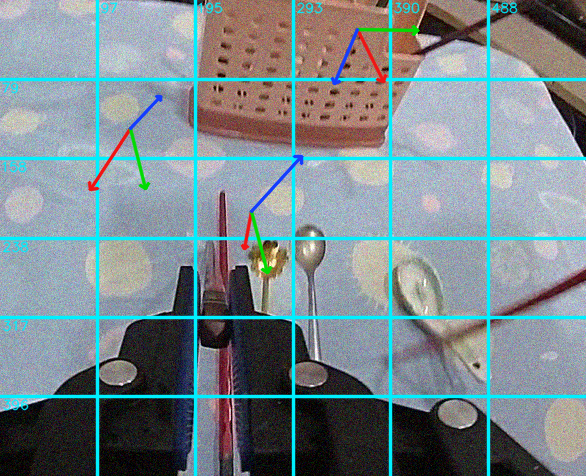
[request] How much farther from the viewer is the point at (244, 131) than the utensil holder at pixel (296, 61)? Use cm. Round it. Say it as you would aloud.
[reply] six centimetres
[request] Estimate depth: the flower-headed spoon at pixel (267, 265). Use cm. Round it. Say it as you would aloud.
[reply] thirty-four centimetres
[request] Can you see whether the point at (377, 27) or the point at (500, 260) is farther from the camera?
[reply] the point at (500, 260)
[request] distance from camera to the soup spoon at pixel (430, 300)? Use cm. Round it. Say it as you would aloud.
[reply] thirty-seven centimetres
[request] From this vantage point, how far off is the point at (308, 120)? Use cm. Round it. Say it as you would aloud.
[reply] forty-one centimetres
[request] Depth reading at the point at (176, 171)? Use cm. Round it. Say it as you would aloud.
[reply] thirty-eight centimetres
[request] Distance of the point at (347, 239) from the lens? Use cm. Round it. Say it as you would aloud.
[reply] thirty-eight centimetres
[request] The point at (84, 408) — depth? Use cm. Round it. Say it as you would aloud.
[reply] six centimetres
